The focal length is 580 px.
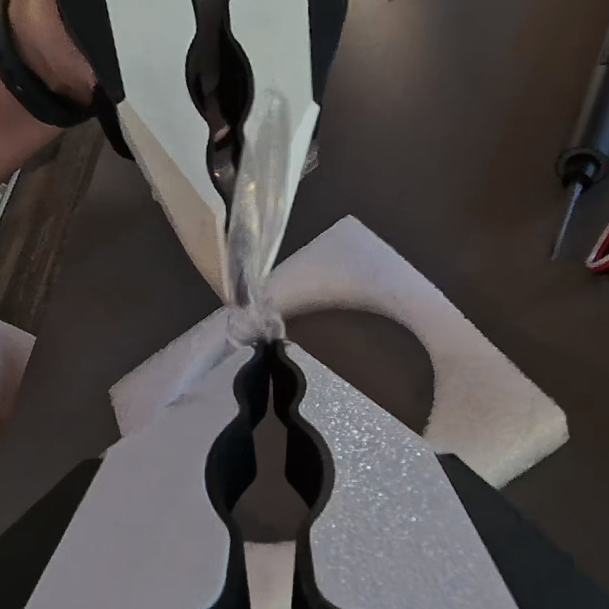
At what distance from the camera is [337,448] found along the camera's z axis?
0.095 metres

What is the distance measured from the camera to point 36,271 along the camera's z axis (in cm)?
258.6

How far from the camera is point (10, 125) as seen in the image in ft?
1.084

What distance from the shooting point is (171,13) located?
0.601 feet

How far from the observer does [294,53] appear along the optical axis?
0.189 m
